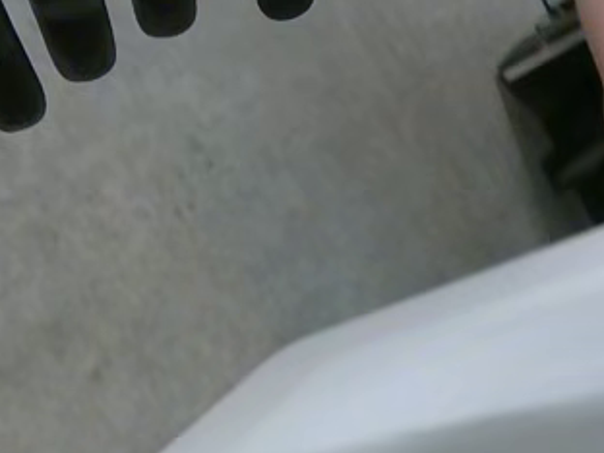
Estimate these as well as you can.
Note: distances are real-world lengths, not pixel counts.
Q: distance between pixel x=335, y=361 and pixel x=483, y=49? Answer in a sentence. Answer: The direct distance between pixel x=335, y=361 and pixel x=483, y=49 works out to 1.13 metres.
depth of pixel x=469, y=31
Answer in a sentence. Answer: The estimated depth of pixel x=469, y=31 from the camera is 1.65 metres.
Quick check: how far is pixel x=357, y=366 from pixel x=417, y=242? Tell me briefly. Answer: The distance separating pixel x=357, y=366 and pixel x=417, y=242 is roughly 0.59 metres.
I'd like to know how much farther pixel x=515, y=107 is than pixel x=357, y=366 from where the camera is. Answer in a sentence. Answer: Subtracting the depth of pixel x=357, y=366 from that of pixel x=515, y=107 gives 1.03 metres.
